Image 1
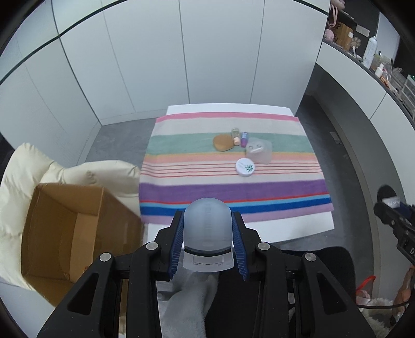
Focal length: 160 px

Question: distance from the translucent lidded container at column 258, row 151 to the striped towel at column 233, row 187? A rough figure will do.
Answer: ~13 cm

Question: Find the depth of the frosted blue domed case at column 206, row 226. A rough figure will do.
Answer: ~11 cm

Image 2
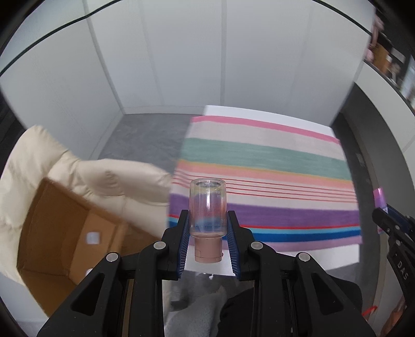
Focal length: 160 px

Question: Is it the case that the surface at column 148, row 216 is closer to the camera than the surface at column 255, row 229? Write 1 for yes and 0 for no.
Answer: 0

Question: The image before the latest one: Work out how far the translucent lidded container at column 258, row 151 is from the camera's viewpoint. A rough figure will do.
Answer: ~45 cm

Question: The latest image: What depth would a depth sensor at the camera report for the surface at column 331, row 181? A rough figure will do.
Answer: ~40 cm

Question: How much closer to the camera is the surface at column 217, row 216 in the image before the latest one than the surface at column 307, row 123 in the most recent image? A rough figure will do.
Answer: 41 cm

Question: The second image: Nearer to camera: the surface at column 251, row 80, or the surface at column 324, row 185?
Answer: the surface at column 324, row 185

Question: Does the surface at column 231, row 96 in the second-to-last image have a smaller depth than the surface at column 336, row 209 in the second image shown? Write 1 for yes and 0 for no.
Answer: 0

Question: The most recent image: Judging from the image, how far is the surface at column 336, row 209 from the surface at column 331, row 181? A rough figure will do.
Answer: ~10 cm

